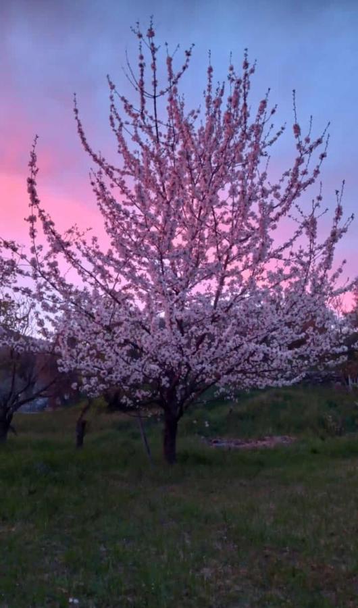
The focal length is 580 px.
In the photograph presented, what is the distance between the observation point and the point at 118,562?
5730mm

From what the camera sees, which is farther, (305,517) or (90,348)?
(90,348)

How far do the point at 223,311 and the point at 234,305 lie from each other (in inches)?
9.4

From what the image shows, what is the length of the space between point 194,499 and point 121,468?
2.88 meters

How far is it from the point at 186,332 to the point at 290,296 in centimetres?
187

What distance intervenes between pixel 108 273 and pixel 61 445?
27.5ft

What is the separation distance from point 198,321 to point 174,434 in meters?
2.82

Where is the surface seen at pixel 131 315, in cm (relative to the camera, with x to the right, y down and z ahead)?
(-79, 20, 971)

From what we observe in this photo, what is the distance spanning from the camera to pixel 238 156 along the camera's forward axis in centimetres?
968

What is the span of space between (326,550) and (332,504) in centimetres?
217

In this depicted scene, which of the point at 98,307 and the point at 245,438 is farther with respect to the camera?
the point at 245,438

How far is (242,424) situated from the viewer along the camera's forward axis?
20.4 meters

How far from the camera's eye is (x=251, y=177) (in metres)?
9.79

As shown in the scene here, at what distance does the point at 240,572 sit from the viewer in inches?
214

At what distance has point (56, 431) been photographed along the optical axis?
23.6 meters

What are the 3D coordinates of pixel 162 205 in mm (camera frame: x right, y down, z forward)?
(-259, -1541, 9156)

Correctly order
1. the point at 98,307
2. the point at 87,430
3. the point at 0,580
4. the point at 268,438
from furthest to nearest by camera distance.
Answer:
the point at 87,430 → the point at 268,438 → the point at 98,307 → the point at 0,580

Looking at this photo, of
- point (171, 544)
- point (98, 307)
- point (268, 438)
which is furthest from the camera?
point (268, 438)

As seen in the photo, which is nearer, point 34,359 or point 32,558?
point 32,558

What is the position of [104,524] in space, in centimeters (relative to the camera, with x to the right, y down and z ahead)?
(-90, 267, 708)

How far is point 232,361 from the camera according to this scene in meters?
9.84

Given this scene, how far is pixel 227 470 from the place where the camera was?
11.0m

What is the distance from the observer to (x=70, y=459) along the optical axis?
11.2 m
